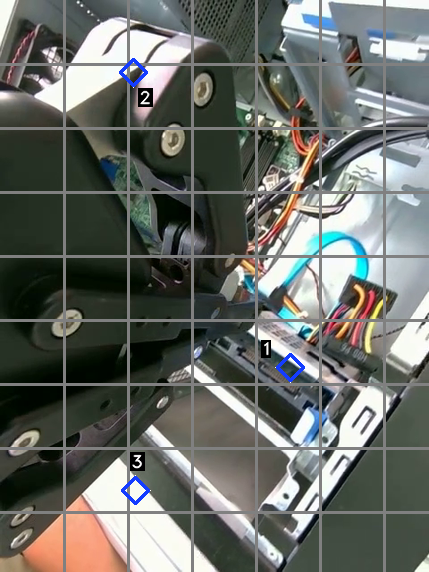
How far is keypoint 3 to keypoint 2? Around 458 mm.
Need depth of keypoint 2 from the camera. Somewhere near 68 mm.
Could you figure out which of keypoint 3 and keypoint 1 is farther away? Farther: keypoint 3
